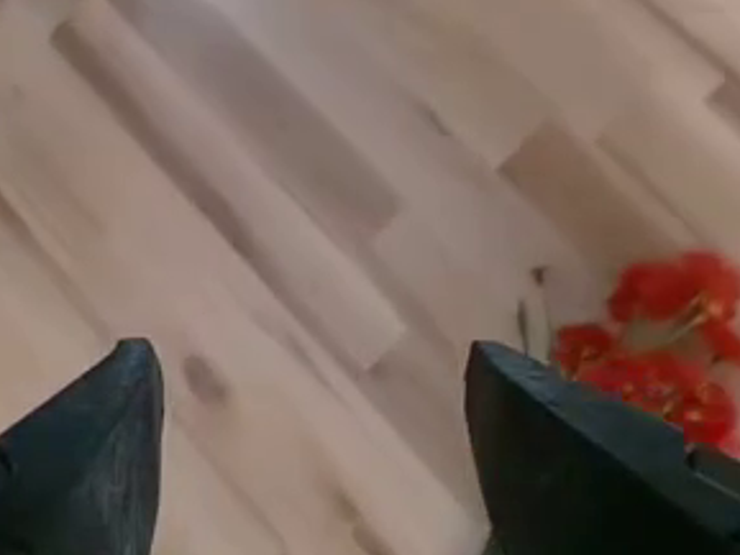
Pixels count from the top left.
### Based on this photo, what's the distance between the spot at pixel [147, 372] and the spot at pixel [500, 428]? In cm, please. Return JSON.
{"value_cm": 4.1}

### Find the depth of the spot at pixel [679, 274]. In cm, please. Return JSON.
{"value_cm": 41.5}

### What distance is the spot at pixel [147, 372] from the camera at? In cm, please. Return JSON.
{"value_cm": 9.5}

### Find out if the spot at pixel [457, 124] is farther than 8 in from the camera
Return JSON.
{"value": true}

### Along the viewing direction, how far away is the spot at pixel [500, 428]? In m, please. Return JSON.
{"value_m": 0.097}

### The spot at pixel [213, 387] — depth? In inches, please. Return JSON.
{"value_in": 18.5}

